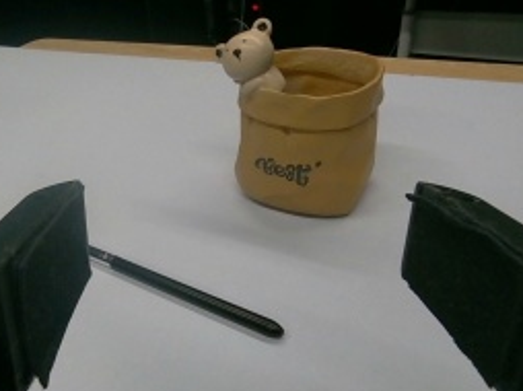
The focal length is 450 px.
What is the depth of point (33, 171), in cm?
34.9
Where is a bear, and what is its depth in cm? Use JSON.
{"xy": [246, 54], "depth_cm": 22.3}
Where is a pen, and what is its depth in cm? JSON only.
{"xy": [219, 307], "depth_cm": 21.2}
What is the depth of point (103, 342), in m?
0.210
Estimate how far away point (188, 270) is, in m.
0.241
